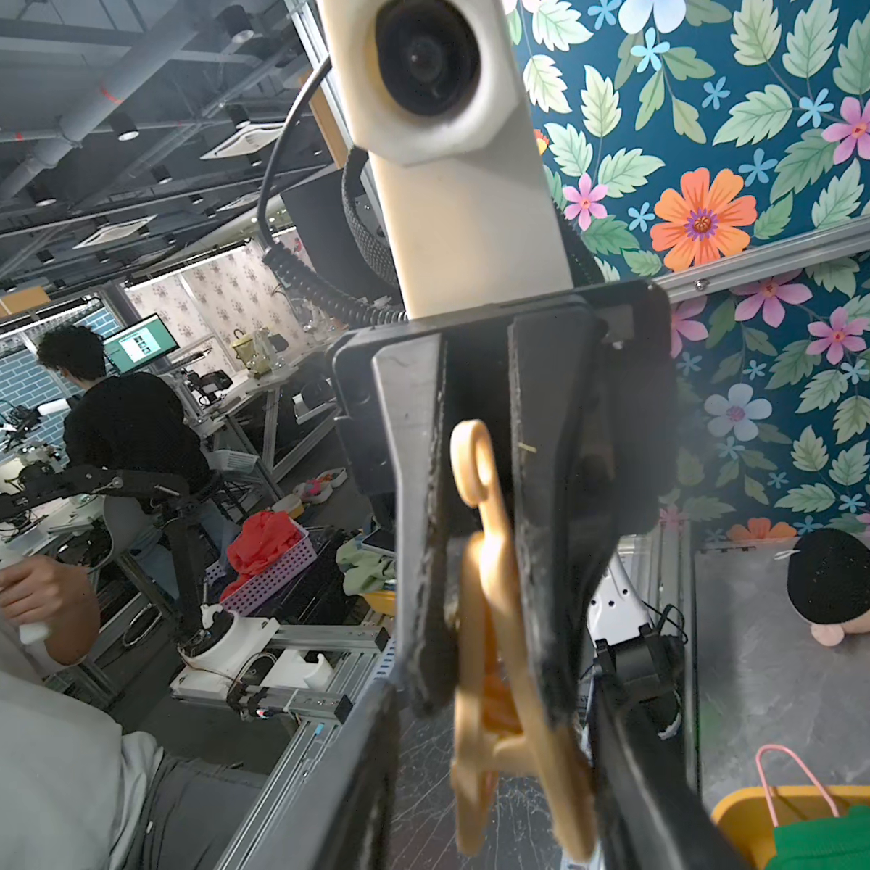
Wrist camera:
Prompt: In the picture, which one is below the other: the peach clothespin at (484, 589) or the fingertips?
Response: The fingertips.

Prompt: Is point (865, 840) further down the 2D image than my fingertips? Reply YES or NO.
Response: YES.

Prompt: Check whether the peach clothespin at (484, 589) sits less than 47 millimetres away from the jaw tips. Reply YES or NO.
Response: YES.

